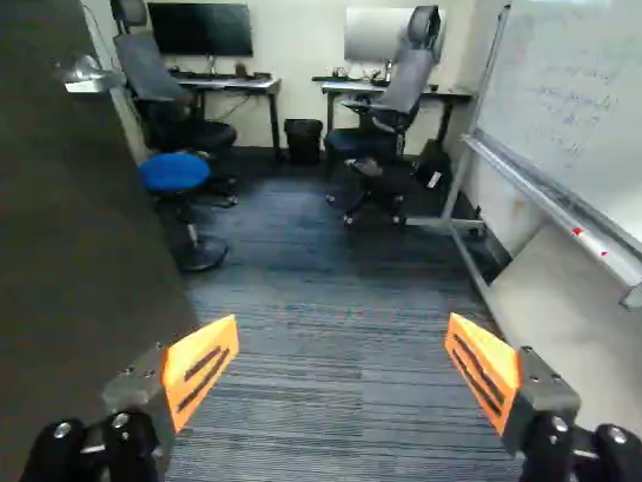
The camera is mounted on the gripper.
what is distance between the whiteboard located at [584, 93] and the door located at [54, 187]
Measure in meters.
Somewhere around 1.363 meters.
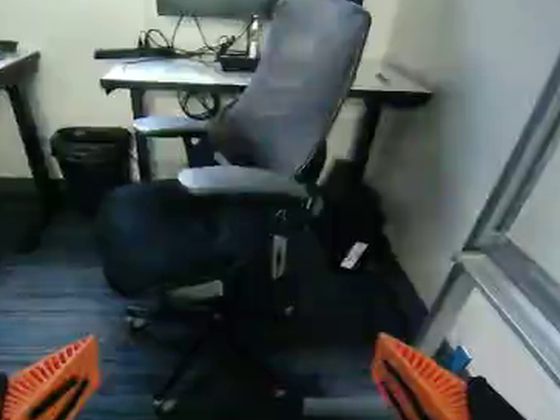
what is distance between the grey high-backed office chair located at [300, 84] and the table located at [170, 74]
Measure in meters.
Somewhere around 0.726 meters.
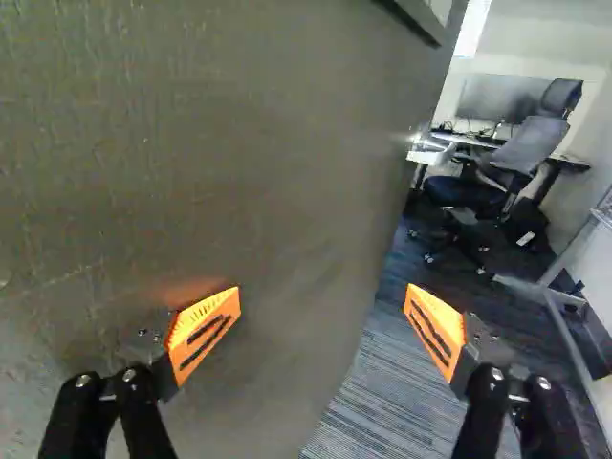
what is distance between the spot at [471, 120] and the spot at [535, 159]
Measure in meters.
Somewhere around 1.178 meters.
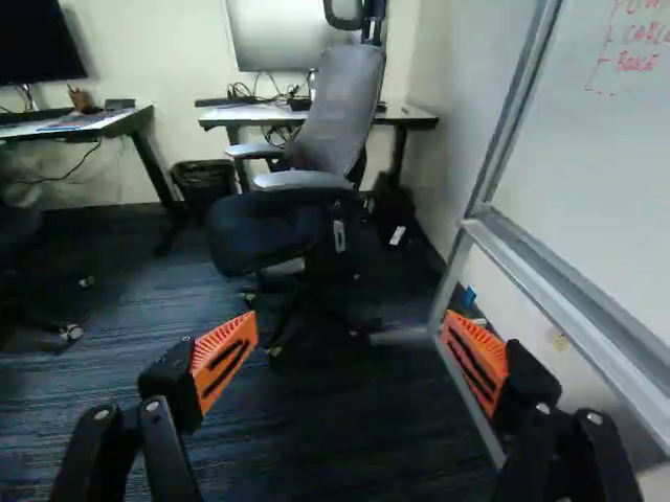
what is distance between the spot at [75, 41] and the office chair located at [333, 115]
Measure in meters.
Somewhere around 1.666 meters.
